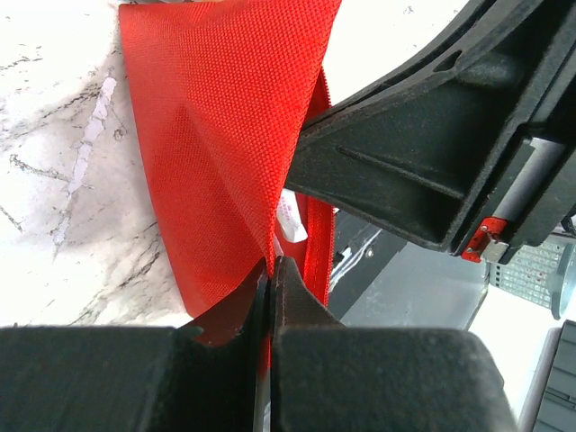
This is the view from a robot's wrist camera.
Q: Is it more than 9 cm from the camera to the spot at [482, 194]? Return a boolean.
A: true
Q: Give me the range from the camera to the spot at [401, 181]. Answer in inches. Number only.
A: 5.3
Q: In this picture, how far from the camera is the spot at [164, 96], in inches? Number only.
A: 5.5
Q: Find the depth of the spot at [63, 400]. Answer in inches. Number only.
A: 1.1
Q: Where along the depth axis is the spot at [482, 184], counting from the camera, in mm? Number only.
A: 116
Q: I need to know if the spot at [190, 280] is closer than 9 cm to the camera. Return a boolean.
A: false
